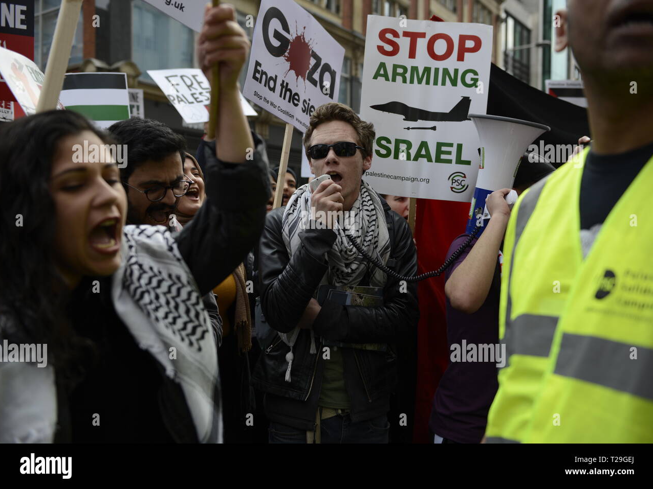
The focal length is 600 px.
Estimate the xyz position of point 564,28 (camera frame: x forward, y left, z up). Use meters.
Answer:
(1.44, -0.58, 0.52)

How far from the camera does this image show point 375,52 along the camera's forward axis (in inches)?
134

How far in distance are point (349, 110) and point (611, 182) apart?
1.71 m

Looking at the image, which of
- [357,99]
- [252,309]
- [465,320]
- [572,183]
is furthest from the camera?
[357,99]

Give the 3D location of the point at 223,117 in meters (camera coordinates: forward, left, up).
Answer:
(1.48, 0.25, 0.31)

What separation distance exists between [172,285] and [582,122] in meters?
3.22

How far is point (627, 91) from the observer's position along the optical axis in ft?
3.84

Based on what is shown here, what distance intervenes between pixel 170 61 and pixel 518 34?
2569 centimetres

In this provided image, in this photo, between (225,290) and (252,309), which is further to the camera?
(252,309)

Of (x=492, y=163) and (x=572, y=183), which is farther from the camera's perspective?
(x=492, y=163)

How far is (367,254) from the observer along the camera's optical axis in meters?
2.52

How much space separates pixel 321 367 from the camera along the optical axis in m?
2.41

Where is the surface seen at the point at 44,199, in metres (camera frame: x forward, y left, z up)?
(1.29, 0.61, 0.10)

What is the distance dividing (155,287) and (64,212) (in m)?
0.27

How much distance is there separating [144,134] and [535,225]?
1.49m

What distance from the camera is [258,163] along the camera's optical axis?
1482 millimetres

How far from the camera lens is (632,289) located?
41.7 inches

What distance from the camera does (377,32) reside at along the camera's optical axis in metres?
3.41

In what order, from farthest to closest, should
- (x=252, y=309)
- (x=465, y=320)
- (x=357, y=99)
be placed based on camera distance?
(x=357, y=99) → (x=252, y=309) → (x=465, y=320)

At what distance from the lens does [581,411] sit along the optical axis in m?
1.09

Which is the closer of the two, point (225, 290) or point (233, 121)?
point (233, 121)

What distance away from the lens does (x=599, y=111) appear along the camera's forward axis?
125cm

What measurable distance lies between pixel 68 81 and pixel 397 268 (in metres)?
3.37
